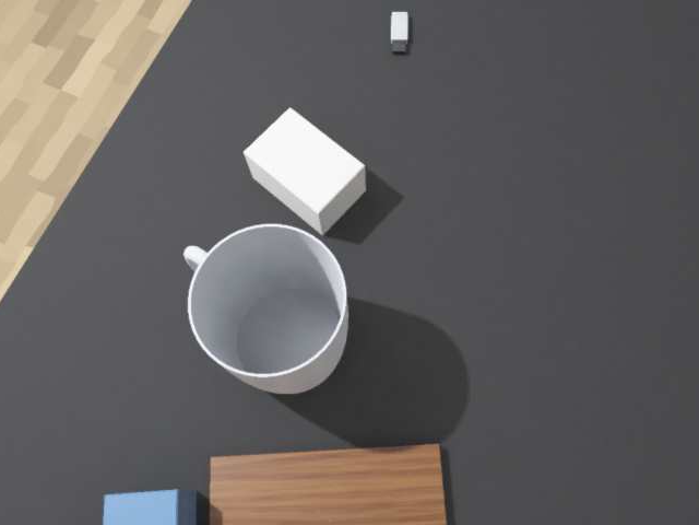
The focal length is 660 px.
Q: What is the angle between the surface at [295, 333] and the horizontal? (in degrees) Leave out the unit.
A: 0
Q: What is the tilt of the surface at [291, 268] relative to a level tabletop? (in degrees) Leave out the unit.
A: 86
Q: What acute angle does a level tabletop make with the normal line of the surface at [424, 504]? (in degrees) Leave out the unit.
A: 90
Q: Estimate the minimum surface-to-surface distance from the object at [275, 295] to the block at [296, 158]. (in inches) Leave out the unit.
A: 1.7
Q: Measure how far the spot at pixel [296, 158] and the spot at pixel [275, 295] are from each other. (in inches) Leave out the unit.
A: 4.3
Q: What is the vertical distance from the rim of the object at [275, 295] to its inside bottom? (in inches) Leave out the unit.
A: 4.4
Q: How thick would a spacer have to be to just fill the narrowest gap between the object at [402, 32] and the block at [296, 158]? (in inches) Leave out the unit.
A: 4.6
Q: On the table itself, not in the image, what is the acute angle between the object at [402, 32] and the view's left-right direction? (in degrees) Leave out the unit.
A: 88
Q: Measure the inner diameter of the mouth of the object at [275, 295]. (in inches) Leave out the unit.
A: 3.7
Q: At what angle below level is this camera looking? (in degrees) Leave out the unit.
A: 70
